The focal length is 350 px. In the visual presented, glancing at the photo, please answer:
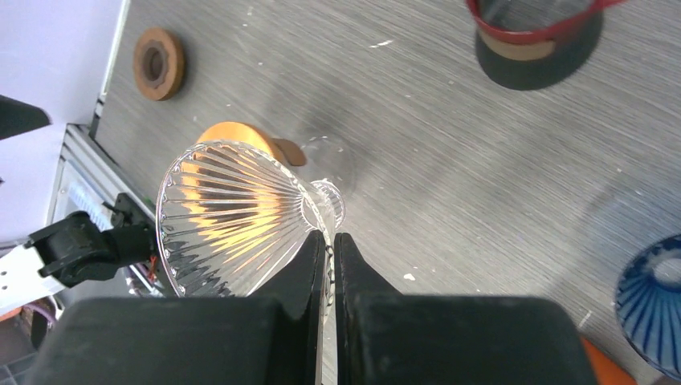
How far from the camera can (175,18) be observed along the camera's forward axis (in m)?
0.495

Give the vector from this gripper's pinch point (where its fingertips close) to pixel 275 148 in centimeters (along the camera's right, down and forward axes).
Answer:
(-4.3, -5.4, 11.1)

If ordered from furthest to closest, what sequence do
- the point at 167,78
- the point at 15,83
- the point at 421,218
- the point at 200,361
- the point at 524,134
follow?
1. the point at 15,83
2. the point at 167,78
3. the point at 421,218
4. the point at 524,134
5. the point at 200,361

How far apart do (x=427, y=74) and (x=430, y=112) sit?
3.7cm

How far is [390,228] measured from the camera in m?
0.369

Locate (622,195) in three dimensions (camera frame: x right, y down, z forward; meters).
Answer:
(0.225, -0.001, 0.270)

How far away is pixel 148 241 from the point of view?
0.545 meters

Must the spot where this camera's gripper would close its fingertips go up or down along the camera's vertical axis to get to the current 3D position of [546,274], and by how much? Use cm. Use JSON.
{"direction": "down", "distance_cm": 5.0}

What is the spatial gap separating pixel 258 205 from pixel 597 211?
0.271m

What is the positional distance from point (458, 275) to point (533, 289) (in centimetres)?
6.4

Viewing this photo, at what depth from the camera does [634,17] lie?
257mm

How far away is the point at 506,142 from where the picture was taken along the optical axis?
306mm

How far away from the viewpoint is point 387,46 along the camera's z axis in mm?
349

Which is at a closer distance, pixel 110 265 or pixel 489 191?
pixel 489 191

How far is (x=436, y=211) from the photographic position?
0.343 metres

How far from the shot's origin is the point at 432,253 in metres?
0.349

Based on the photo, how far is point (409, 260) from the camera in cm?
36.2

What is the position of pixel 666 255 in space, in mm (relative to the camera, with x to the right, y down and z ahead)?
(250, 44, 261)

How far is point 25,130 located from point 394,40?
331 millimetres

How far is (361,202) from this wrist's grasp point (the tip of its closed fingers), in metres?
0.235

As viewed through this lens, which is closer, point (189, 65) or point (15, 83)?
point (189, 65)

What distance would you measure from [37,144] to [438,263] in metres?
0.753

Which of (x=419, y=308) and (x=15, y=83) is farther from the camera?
(x=15, y=83)

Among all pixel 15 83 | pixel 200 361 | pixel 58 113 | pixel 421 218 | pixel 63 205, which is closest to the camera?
pixel 200 361

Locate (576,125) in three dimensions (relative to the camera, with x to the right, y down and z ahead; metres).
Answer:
(0.195, -0.058, 0.280)

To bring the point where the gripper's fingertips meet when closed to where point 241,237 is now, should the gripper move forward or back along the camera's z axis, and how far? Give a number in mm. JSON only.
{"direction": "forward", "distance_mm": 32}

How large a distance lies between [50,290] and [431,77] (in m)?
0.533
